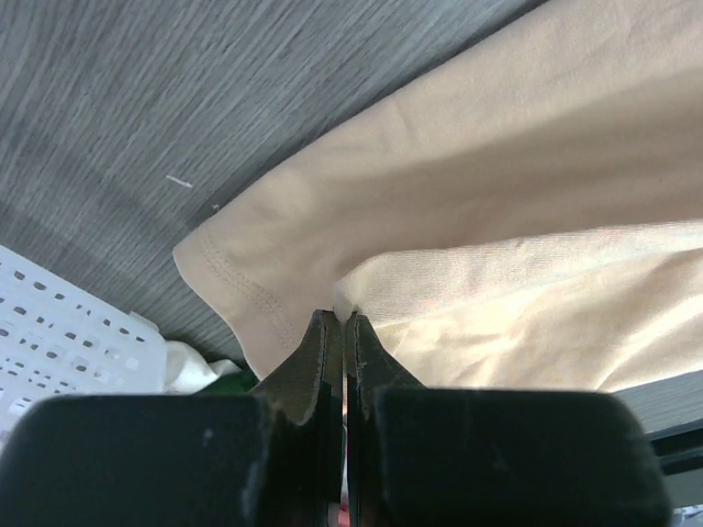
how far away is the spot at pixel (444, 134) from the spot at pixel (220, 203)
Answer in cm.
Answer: 9.8 centimeters.
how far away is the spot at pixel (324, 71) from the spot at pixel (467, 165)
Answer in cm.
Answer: 6.4 centimeters.
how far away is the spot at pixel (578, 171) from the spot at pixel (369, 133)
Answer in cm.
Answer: 8.4 centimeters.
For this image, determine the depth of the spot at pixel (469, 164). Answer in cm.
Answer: 16.7 centimeters.
